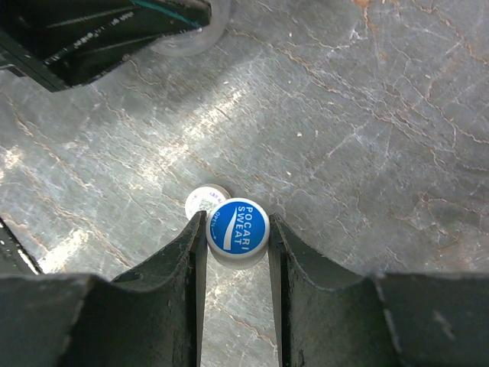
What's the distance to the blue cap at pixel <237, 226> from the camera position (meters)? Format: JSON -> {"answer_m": 0.134}
